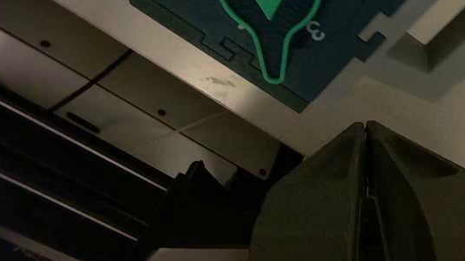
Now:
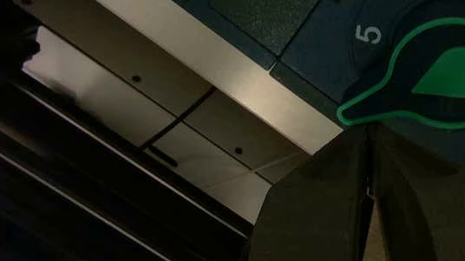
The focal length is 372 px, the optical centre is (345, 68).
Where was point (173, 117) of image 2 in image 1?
[86, 79]
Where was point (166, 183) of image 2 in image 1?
[77, 141]
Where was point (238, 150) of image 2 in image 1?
[161, 111]
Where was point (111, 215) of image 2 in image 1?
[12, 172]
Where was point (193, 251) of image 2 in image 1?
[107, 203]
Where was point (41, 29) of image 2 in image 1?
out of view
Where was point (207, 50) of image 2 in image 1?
[100, 1]
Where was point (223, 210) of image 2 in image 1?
[139, 164]
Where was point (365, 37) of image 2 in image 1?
out of view
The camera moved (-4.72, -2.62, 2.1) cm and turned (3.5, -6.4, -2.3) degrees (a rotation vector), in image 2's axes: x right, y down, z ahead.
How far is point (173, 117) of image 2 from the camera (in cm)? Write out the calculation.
In image 1: (86, 79)
Lens distortion: small
With the camera's turn undone = (86, 79) rotated by (-3.5, 6.4, 2.3) degrees = (142, 91)
Parallax in x = 142 - 173 = -31 px
Pixels from centre = 142 - 345 = -203 px
Depth = (focal length * move right - pixels from centre * move ahead) / parallax = (372 * (-4.72) - (-203) * 2.1) / (-31) = (-1755.84 - (-426.3)) / (-31) = -1329.54 / (-31) = 42.9 cm
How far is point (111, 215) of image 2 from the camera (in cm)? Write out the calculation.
In image 1: (12, 172)
Lens distortion: small
With the camera's turn undone = (12, 172) rotated by (-3.5, 6.4, 2.3) degrees = (72, 175)
Parallax in y = 175 - 215 = -40 px
Pixels from centre = 175 - 68 = 107 px
Depth = (focal length * move down - pixels from centre * move ahead) / parallax = (372 * (-2.62) - 107 * 2.1) / (-40) = (-974.64 - 224.7) / (-40) = -1199.34 / (-40) = 30.0 cm
